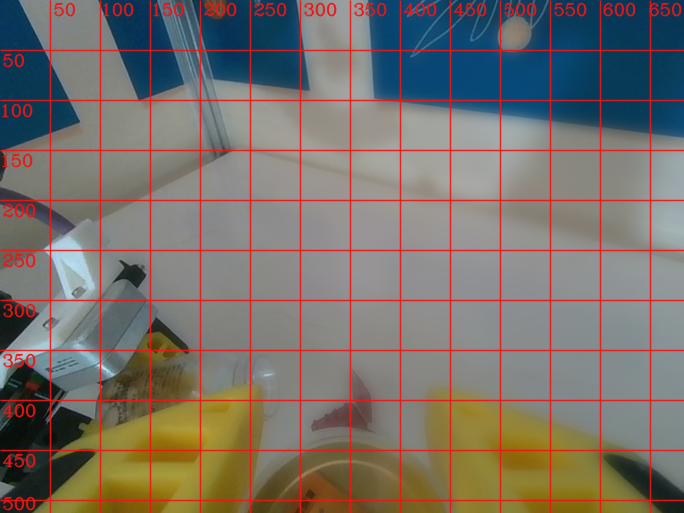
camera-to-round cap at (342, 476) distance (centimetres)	9.1
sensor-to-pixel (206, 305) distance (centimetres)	48.3
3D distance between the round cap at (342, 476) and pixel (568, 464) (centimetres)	4.7
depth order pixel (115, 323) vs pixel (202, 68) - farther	pixel (202, 68)
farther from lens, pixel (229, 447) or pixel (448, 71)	pixel (448, 71)
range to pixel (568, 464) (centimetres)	6.2
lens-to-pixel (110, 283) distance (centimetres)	19.7
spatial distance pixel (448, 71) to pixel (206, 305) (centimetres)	40.8
